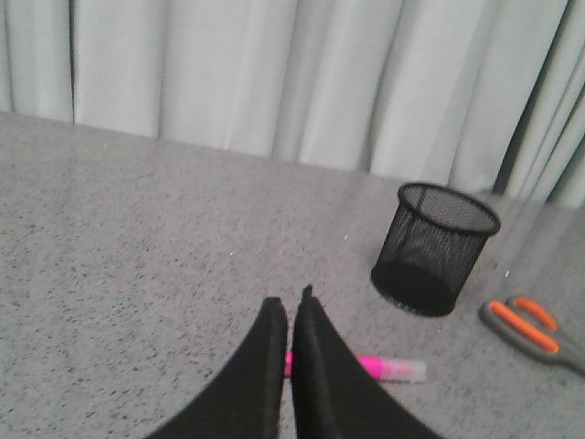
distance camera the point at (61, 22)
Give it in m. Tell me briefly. The camera is separated from the point at (61, 22) by 0.529 m.
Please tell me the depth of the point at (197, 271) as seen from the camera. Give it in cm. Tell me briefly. From where the picture was taken, the point at (197, 271) is about 38.7 cm away.
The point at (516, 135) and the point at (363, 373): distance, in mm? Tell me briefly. Taking depth into account, the point at (516, 135) and the point at (363, 373) are 745 mm apart.
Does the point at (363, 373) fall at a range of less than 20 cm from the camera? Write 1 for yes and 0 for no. 1
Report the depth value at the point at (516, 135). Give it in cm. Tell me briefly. In camera coordinates, the point at (516, 135) has a depth of 72.5 cm.
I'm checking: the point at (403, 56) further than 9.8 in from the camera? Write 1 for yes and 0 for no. 1
